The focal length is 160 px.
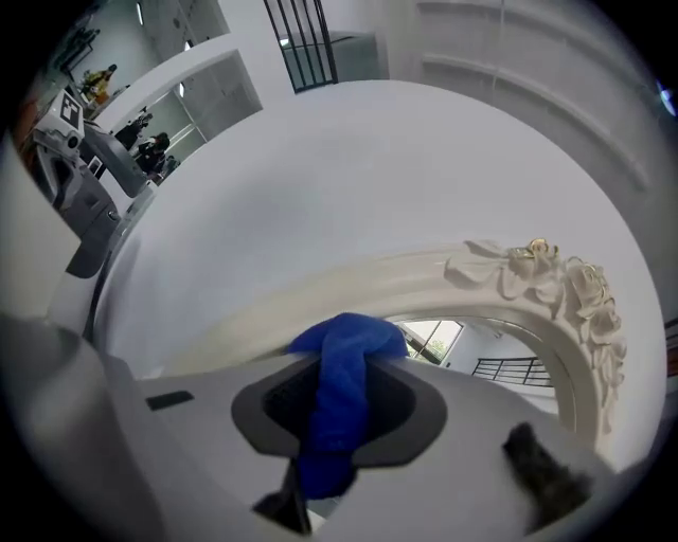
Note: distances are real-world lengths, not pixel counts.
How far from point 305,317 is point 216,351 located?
82 mm

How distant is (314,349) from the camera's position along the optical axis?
0.318ft

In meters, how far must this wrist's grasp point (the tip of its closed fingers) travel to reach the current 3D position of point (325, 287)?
0.042

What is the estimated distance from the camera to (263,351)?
10.0 cm

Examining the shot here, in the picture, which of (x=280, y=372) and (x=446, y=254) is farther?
(x=446, y=254)

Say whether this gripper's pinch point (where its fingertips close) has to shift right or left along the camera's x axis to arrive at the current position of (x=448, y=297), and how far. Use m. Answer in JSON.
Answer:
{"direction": "right", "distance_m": 0.076}

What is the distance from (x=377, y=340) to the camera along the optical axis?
0.305 ft

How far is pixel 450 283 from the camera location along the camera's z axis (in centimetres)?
9.4

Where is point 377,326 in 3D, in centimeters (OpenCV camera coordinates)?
(2.3, 3.6, 9.6)

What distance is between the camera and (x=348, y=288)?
0.354ft

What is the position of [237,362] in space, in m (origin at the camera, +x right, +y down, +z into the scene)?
(-0.079, 0.070, 0.099)

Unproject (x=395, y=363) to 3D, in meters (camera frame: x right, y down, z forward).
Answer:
(0.029, 0.050, 0.077)

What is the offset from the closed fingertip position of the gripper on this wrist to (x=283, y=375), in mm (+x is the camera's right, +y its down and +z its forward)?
(-20, -4, -42)

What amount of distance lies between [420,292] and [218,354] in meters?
0.156

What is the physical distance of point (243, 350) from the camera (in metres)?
0.100

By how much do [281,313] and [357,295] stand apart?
5.5 centimetres

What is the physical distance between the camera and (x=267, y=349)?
0.101 meters

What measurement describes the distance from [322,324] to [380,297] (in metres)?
0.043

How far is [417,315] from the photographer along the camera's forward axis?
9.9 centimetres

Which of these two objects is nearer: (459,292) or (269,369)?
(269,369)

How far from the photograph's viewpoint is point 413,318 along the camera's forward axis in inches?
4.08

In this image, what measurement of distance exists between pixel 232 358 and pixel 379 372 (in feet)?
0.351

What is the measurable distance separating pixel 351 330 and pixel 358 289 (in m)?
0.028
